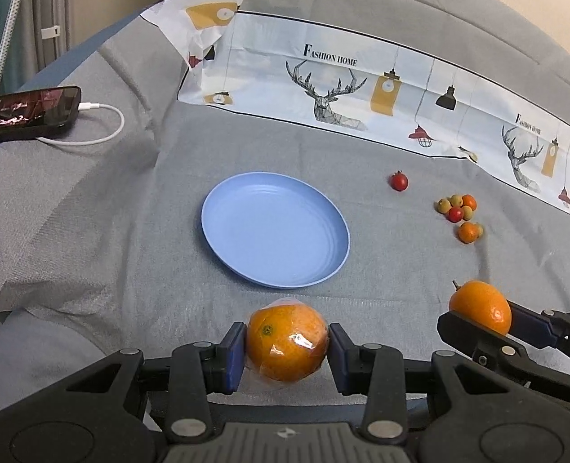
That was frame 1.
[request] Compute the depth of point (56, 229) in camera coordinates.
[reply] Around 22.8 cm
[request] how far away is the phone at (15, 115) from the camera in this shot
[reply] Around 23.4 cm
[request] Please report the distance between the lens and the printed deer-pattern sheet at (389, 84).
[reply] Around 71.7 cm
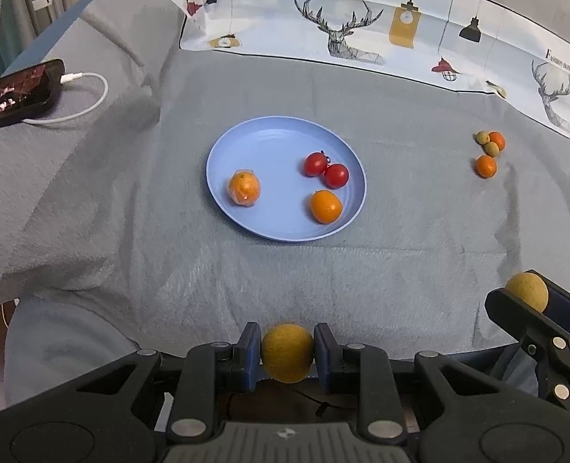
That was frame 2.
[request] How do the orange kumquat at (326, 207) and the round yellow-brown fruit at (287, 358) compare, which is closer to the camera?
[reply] The round yellow-brown fruit
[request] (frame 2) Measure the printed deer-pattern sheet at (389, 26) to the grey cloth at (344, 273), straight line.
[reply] Around 58.4 cm
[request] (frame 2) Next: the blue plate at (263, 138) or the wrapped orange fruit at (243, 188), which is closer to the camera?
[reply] The wrapped orange fruit
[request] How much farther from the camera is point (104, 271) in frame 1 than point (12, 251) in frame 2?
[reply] 9.5 cm
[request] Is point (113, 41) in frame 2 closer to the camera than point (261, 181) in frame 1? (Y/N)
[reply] Y
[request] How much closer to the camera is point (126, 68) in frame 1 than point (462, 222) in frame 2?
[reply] 7.2 cm
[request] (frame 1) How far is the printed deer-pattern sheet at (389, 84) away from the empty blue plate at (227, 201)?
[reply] Around 52.5 cm
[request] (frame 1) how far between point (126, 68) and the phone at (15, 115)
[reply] Around 16.3 cm
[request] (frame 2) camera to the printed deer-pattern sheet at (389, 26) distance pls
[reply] Around 61.4 cm
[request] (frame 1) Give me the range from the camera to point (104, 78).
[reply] Around 32.8 cm
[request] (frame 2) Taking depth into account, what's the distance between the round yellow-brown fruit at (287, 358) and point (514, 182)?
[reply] Around 55.3 cm
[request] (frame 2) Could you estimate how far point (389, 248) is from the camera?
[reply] Around 38.8 cm
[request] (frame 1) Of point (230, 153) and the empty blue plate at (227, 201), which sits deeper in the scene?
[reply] Point (230, 153)
